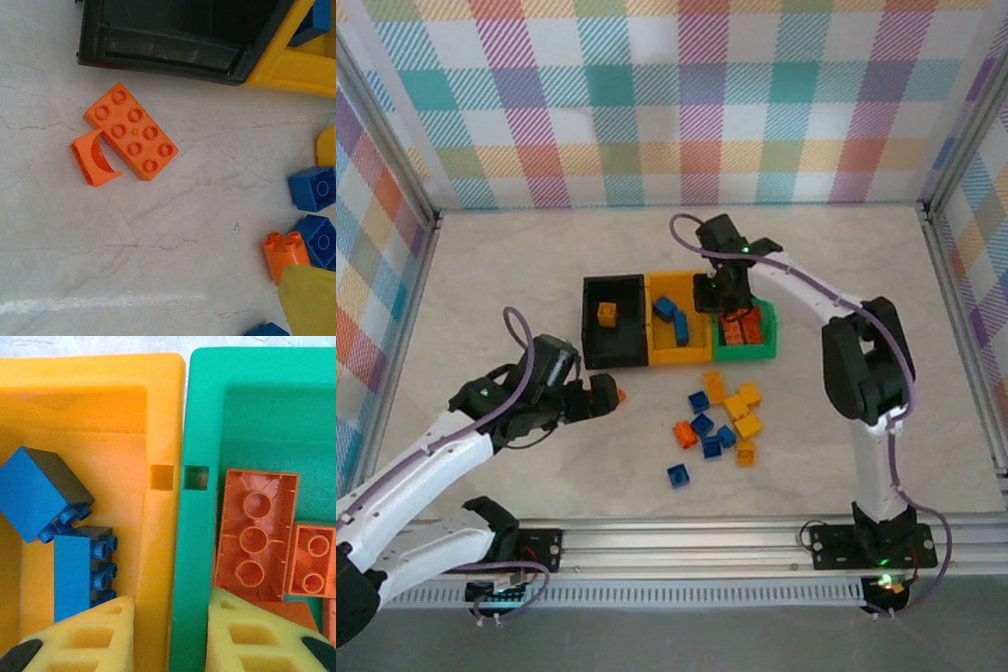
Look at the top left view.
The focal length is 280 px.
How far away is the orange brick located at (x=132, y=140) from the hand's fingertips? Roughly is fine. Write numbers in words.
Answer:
Eleven centimetres
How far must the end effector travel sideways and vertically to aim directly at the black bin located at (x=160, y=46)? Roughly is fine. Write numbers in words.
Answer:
Two centimetres to the right and seven centimetres up
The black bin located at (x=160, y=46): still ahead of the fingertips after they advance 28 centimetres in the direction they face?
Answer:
No
